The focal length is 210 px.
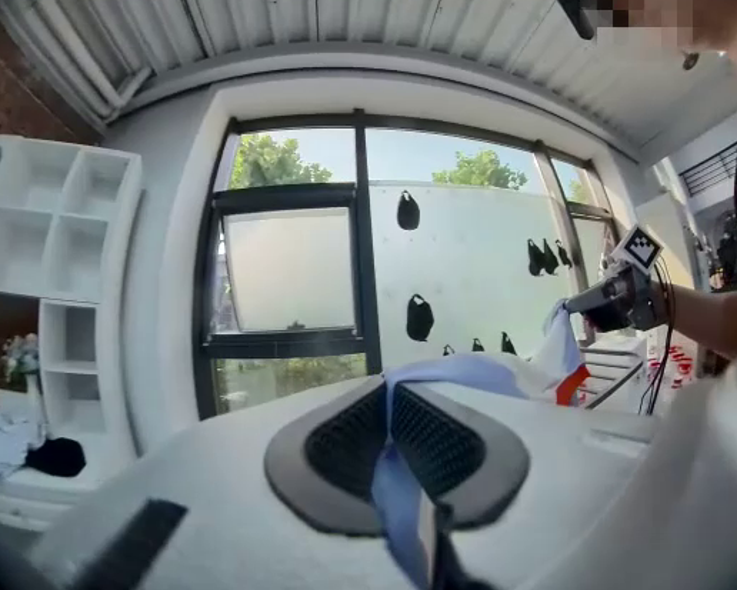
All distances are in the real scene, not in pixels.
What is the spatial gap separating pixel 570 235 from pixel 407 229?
54.50 inches

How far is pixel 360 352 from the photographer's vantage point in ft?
3.472

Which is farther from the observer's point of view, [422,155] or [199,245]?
[422,155]

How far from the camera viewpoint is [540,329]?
4.095 feet

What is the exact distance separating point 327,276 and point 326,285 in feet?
0.164

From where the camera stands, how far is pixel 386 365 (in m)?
1.144

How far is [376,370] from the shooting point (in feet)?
3.375

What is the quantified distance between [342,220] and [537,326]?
1.491 metres

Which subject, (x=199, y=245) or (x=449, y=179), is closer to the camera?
(x=199, y=245)

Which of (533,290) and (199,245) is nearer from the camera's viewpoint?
(199,245)

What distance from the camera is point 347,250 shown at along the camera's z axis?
4.066 ft

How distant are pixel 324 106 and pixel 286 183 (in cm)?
62.6

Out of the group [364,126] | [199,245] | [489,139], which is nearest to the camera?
[199,245]

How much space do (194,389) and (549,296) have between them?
2280 millimetres

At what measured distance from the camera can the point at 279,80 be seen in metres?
0.887

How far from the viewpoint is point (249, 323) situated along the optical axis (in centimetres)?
117.7

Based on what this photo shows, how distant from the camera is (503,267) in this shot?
1.262 meters

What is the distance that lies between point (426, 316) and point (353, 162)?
1067mm

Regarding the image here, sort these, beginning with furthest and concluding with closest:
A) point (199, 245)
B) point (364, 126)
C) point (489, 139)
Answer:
point (489, 139) → point (364, 126) → point (199, 245)

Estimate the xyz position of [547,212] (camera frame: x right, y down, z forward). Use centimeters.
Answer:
(147.0, -65.1, 135.6)

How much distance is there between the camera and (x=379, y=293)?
1179 mm

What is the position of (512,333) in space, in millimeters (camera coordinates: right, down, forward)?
(915, 266, 1224)

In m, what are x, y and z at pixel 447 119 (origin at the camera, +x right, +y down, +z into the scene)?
(0.595, -1.330, 1.261)
